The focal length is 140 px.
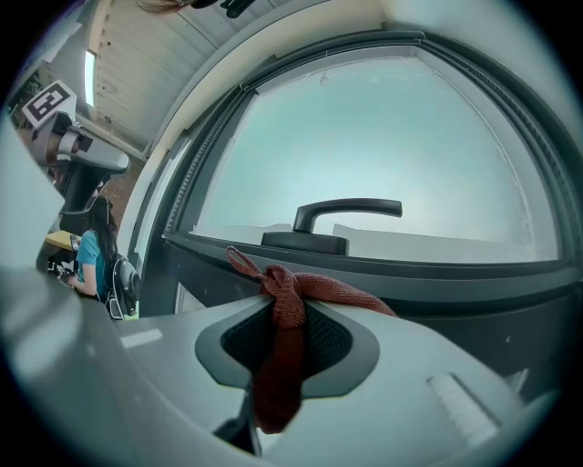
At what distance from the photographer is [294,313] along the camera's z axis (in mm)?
87

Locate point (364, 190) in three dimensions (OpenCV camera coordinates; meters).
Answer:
(0.107, -0.056, 0.183)

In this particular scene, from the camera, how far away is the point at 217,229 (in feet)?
1.066

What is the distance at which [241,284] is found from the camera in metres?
0.150

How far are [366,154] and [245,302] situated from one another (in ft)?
0.846

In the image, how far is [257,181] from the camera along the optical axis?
0.301 meters

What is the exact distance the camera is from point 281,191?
10.09 inches

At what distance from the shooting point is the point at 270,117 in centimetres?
39.0

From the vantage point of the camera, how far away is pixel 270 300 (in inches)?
3.53

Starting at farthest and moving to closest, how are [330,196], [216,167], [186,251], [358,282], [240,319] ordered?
[216,167], [186,251], [330,196], [358,282], [240,319]

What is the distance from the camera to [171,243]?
0.308 m

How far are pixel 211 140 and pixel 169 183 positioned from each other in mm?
213

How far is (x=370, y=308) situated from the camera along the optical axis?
77 millimetres

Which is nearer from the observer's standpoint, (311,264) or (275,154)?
(311,264)

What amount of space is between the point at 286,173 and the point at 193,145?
403 millimetres

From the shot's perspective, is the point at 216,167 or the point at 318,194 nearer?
the point at 318,194

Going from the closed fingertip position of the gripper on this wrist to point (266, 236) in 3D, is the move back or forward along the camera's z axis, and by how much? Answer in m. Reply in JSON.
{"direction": "forward", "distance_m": 0.080}

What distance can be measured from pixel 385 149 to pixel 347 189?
10.1 cm

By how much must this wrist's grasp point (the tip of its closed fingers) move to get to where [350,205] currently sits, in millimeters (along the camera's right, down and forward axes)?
(72, -79, 38)

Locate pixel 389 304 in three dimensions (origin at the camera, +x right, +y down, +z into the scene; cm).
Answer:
(6.6, 5.0, 7.4)

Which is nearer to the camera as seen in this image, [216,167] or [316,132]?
[316,132]

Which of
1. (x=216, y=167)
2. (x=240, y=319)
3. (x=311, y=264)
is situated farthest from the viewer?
(x=216, y=167)

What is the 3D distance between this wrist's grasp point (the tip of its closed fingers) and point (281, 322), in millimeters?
24

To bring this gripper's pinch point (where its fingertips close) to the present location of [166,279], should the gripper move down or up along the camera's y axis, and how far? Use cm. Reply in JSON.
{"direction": "down", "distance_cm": 10.7}

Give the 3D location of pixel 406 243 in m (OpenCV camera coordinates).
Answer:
(0.140, 0.017, 0.139)

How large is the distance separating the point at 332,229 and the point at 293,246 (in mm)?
63

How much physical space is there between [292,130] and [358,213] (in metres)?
0.272
